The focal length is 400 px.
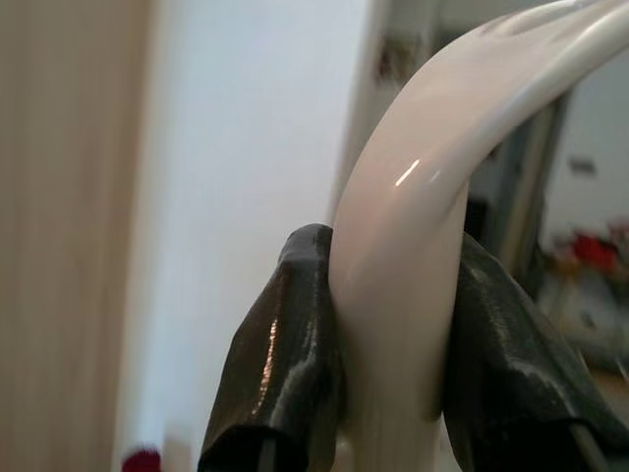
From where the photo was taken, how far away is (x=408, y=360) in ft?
0.210

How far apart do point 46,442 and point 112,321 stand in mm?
253

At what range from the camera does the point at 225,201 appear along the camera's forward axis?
776 millimetres

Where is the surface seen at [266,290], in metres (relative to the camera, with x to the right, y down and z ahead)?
(-0.009, 0.011, 0.067)

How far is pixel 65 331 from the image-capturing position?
767 millimetres

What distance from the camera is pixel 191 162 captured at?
0.792m

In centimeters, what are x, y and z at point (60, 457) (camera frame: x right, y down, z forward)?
(-53.5, 47.8, 79.8)

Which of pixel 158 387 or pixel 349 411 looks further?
pixel 158 387

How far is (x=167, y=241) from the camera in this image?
0.827 m

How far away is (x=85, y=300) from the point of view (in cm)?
78.7

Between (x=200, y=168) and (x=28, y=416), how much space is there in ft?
1.905

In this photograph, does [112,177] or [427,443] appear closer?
[427,443]

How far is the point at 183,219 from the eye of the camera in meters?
0.810

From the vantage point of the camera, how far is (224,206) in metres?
0.777

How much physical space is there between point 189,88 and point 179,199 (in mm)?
222

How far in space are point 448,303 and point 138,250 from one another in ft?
2.937

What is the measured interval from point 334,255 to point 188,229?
0.791 meters

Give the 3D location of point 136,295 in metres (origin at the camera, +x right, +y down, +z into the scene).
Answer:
(-0.410, 0.156, 0.869)

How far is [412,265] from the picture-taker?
0.059m

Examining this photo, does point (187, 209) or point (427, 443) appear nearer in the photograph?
point (427, 443)

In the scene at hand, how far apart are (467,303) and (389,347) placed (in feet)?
0.046
